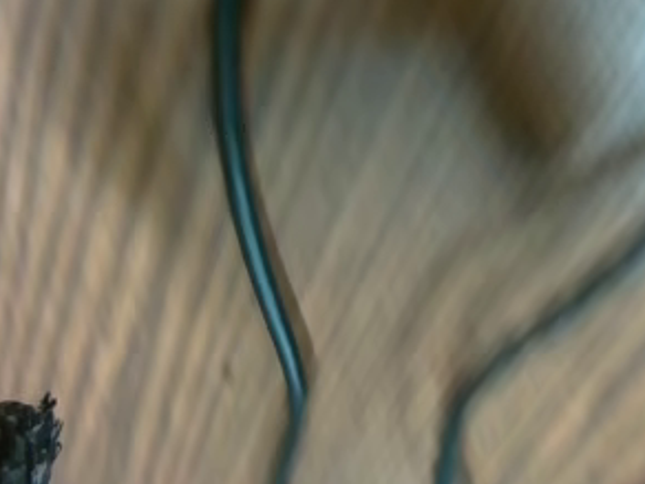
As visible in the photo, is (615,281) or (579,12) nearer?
(579,12)

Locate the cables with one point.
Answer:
[224, 100]

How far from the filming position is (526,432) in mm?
166

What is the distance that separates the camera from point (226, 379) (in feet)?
0.54

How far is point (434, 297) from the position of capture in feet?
0.46

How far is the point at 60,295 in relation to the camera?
5.99 inches

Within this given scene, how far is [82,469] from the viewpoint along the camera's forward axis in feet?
0.63

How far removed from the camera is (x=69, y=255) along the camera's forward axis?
14.5cm

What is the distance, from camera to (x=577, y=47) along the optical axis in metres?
0.10

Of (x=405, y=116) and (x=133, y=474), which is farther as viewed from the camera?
(x=133, y=474)

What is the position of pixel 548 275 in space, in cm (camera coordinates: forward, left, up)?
(13.5, -4.4, -0.6)

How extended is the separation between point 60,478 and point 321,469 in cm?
6.7

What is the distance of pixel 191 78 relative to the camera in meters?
0.12

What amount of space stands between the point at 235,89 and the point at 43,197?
0.144ft

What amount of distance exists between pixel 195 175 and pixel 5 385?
78 millimetres

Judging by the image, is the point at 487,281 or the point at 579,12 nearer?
the point at 579,12

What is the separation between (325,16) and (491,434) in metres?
0.11

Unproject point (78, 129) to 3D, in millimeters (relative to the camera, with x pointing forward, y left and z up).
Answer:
(126, 41, 19)
